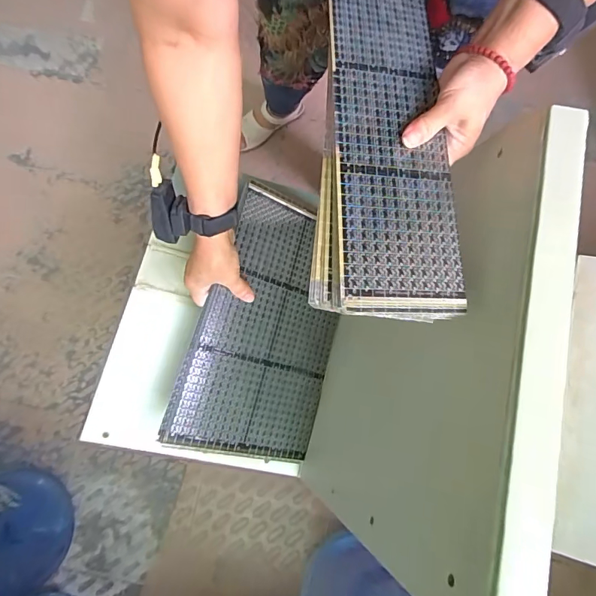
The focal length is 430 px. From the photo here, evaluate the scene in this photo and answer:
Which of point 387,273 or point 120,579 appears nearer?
point 387,273

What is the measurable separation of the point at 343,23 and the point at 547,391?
36.8 centimetres

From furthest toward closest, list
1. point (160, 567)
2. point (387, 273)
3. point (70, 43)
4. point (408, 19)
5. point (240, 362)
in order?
point (70, 43) > point (160, 567) > point (240, 362) > point (408, 19) > point (387, 273)

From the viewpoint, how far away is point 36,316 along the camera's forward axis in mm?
1176

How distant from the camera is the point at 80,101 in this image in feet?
4.40

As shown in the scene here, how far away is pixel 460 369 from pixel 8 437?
1.18m

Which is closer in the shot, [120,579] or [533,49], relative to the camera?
[533,49]

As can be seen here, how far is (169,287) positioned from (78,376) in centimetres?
68.1

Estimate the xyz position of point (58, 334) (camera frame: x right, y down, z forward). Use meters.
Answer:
(-0.618, 0.088, 1.167)

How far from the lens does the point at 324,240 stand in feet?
1.16

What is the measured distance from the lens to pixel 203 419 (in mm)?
562

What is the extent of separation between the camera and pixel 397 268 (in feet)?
1.12

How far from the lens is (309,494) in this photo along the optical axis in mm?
1059

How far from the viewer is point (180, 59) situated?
0.36 meters

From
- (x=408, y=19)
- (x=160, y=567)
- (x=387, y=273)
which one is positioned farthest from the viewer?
(x=160, y=567)

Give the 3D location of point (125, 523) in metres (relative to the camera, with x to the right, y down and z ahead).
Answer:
(-0.404, 0.528, 1.103)

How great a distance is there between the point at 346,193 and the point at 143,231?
0.97 meters

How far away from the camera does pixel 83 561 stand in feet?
3.61

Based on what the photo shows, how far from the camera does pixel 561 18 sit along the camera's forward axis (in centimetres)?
31.6

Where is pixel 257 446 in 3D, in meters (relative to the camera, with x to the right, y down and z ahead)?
(-0.052, 0.196, 0.601)

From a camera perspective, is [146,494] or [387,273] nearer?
[387,273]

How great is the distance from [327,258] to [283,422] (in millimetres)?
342

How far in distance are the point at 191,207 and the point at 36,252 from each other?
94.2cm
